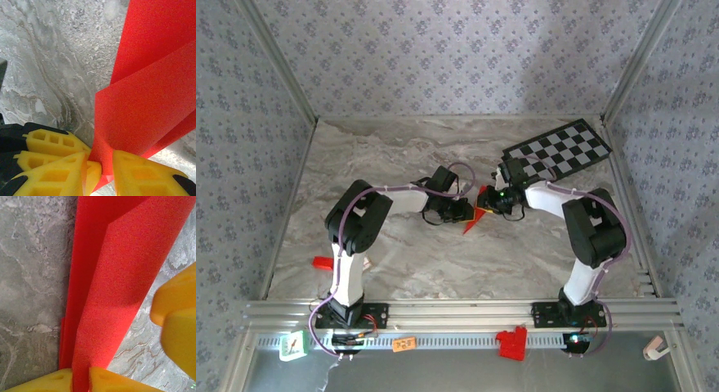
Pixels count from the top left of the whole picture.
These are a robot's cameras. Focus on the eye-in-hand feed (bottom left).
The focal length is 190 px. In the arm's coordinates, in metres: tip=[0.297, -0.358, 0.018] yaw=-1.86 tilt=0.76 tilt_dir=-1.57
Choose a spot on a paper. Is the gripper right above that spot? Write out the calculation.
Paper: at (122, 263)
Spot straight below the gripper: (79, 377)
Offset right in the picture ~ 0.009 m
Offset up in the picture ~ 0.055 m
Picture right, in the arm's axes = (cos(yaw), sin(yaw)) = (cos(-1.86), sin(-1.86)) = (-0.285, -0.958)
Picture up, in the arm's axes = (-sin(yaw), cos(yaw)) = (0.958, -0.285)
Move = offset right * picture right + offset up * picture up = 0.009 * (-0.285, -0.958) + 0.055 * (0.958, -0.285) = (0.050, -0.024) m
Goal = tip + move = (0.297, -0.358) + (0.050, -0.024) = (0.347, -0.382) m
Length of the move = sqrt(0.050**2 + (-0.024)**2) = 0.055 m
Lined up (within 0.02 m)? 0.055 >= 0.02, so no
